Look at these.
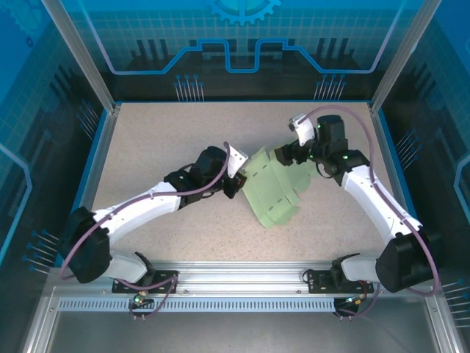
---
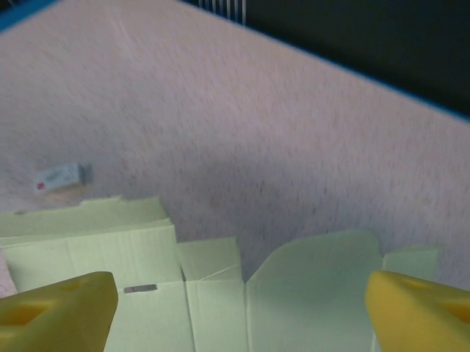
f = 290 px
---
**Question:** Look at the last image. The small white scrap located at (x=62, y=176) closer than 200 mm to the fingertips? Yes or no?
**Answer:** no

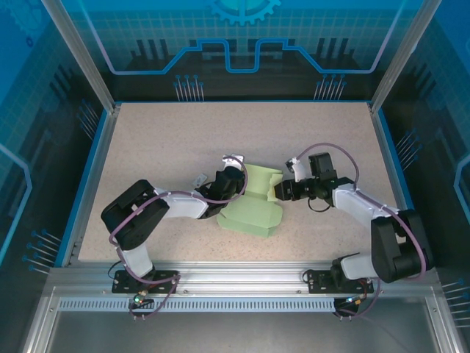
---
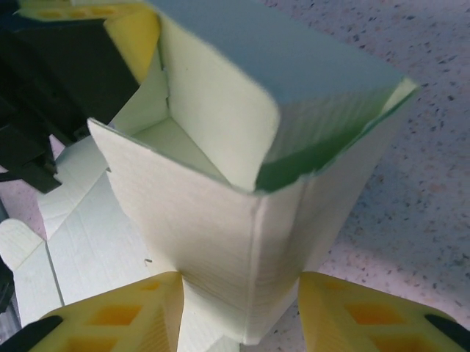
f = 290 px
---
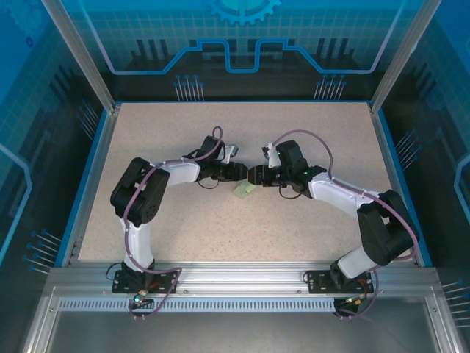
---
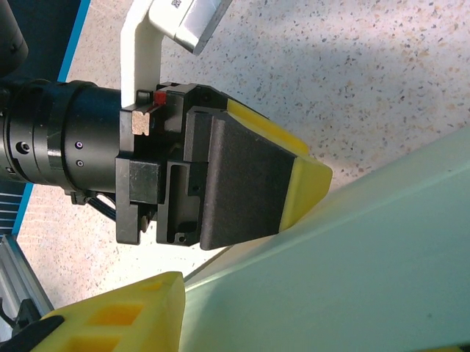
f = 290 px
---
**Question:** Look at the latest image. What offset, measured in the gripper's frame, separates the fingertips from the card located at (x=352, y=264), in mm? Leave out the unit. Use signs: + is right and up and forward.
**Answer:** +25, +27, -19

